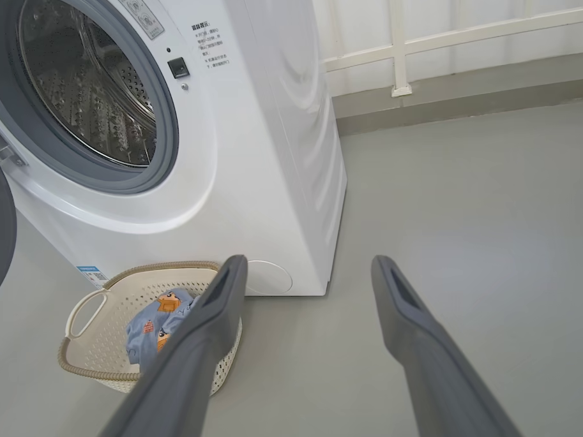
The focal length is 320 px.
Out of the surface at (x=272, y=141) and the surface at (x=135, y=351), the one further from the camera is the surface at (x=135, y=351).
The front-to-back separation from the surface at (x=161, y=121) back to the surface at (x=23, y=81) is 8 cm.
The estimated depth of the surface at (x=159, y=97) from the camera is 40 cm.
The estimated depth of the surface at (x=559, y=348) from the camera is 41 cm.
